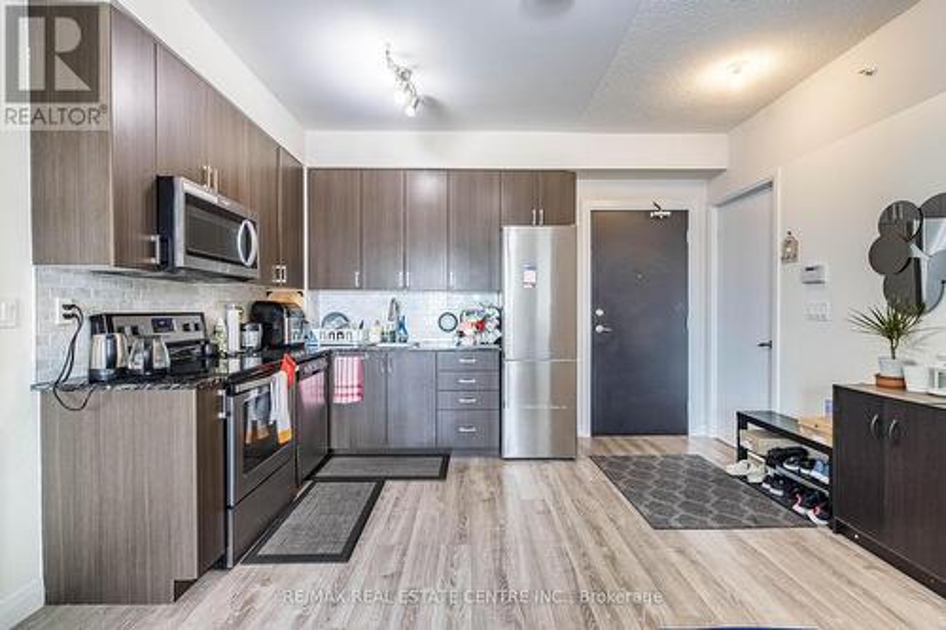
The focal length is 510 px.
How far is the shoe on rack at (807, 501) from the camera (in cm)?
295.9
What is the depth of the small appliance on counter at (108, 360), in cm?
215.2
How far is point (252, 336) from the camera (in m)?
3.455
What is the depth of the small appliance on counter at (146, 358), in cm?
233.8
